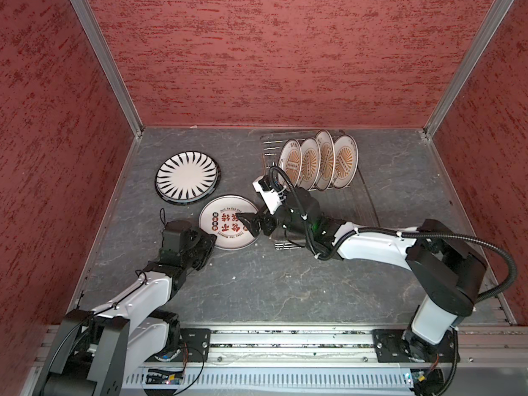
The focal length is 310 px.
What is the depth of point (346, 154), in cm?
101.1
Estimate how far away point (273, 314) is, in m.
0.804
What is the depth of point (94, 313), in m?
0.460
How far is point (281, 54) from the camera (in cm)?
102.0
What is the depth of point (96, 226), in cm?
99.8
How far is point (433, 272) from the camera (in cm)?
46.0
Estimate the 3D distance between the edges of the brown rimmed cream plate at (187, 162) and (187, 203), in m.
0.164
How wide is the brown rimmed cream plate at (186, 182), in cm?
22.7
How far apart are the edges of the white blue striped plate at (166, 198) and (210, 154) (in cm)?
21.5
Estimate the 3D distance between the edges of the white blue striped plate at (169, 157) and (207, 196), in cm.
22.1
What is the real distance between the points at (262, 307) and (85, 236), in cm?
57.8
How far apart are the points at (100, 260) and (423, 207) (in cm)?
102.9
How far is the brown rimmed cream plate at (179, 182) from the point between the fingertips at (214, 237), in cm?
24.6
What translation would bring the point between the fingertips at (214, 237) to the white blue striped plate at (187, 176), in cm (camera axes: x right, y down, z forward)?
-12.3, -17.0, 15.3
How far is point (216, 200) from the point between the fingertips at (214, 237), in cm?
12.9
